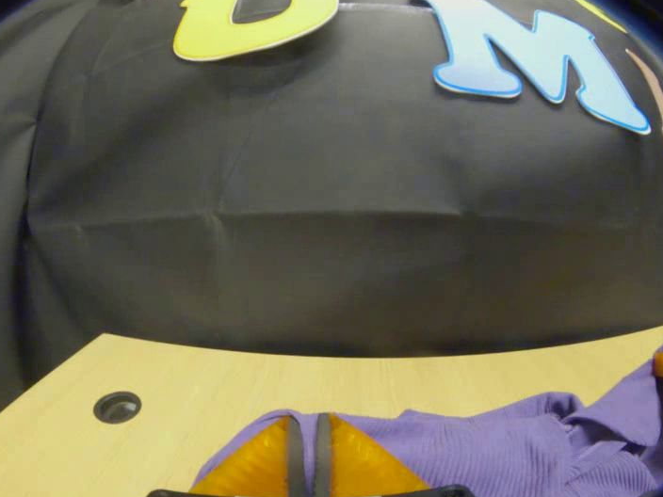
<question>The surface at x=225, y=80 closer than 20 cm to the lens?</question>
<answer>Nope.</answer>
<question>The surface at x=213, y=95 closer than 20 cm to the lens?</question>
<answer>Nope.</answer>
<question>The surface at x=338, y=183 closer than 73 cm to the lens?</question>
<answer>Yep.</answer>
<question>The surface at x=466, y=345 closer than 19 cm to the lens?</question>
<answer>Nope.</answer>
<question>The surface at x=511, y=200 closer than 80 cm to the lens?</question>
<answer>Yep.</answer>
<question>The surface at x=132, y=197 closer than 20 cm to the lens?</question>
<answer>Nope.</answer>
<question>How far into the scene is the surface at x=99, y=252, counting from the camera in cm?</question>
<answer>43 cm.</answer>
